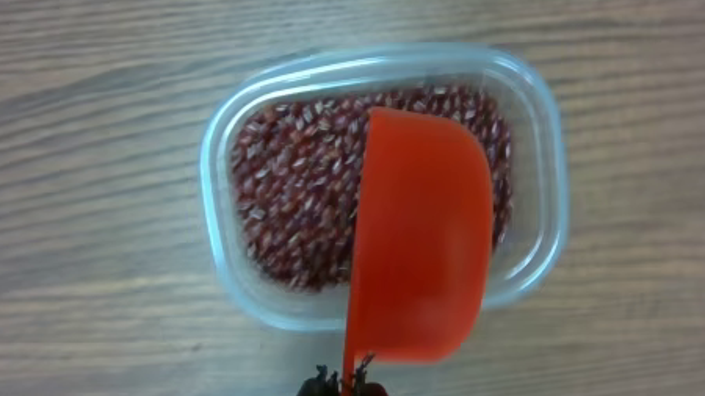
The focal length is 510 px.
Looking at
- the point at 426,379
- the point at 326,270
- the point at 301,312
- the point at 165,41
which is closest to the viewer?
the point at 301,312

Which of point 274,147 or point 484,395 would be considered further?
point 484,395

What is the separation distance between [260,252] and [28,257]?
15.2 cm

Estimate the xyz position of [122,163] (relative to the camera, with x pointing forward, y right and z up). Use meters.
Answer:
(0.288, -0.129, 0.019)

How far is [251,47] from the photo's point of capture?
285mm

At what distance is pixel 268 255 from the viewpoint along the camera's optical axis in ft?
0.796

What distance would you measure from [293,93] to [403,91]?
0.051m

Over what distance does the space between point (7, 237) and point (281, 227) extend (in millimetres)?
170

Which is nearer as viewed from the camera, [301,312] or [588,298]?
[301,312]

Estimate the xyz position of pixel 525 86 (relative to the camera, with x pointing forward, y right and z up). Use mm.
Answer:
(221, 75, 48)

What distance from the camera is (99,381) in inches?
11.73

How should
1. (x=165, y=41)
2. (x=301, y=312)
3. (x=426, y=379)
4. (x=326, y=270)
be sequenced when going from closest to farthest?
(x=301, y=312) < (x=326, y=270) < (x=165, y=41) < (x=426, y=379)

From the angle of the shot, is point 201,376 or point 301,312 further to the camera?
point 201,376

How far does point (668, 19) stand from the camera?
29.1 centimetres

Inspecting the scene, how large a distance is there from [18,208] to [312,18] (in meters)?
0.199

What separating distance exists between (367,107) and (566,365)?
0.666 feet

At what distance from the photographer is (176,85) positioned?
28.5 centimetres

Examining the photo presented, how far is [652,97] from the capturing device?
294 millimetres

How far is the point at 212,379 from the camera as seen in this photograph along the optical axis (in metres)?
0.300

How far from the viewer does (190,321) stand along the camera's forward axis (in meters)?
0.297

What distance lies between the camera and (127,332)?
0.972 feet

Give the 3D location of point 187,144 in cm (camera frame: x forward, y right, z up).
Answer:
(28.8, -9.3, 3.0)

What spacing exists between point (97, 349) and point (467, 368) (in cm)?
22.1
